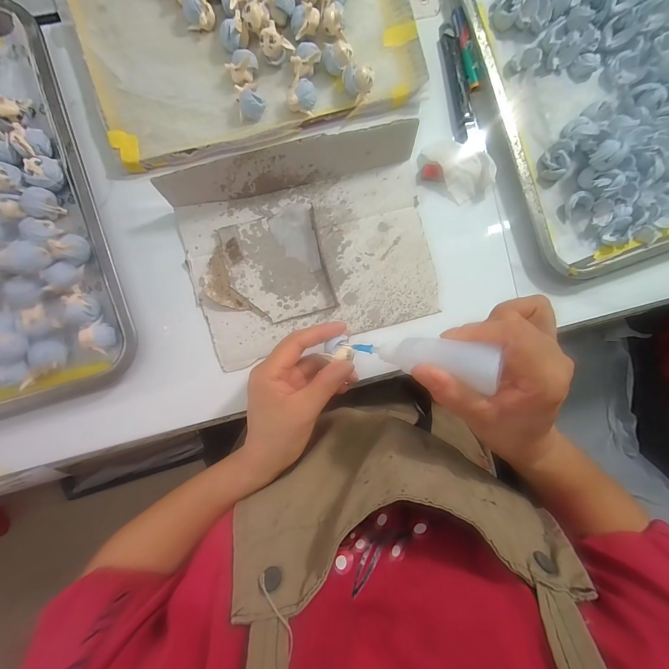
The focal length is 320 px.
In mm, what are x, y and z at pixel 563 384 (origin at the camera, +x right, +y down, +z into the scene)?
(136, 30, 191)

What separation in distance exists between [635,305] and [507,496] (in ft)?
0.877

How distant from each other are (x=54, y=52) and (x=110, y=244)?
18.5 cm

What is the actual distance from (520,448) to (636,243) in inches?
10.67

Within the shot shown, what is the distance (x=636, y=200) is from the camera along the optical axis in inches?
12.73

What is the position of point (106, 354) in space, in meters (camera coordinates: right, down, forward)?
(-0.211, 0.018, 0.300)

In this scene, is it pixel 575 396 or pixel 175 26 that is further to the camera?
pixel 575 396

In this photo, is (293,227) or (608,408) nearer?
(293,227)

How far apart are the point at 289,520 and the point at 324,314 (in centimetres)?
18.1

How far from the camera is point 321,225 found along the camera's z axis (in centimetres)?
32.3

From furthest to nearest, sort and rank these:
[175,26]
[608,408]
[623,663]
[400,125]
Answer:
1. [608,408]
2. [175,26]
3. [400,125]
4. [623,663]

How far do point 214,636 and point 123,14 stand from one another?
1.663 feet

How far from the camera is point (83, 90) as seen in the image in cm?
31.0

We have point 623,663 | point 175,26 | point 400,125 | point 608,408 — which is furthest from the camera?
point 608,408

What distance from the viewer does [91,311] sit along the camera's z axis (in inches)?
11.44

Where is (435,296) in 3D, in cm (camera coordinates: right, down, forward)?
(10.4, -3.9, 33.3)

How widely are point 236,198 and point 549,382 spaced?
0.979ft

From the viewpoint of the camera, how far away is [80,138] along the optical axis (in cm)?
30.4

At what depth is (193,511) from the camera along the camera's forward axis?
27.4 centimetres

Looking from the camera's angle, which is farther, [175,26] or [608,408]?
[608,408]

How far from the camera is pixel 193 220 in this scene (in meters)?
0.313

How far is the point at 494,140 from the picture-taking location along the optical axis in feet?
1.048

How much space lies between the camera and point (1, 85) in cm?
30.5
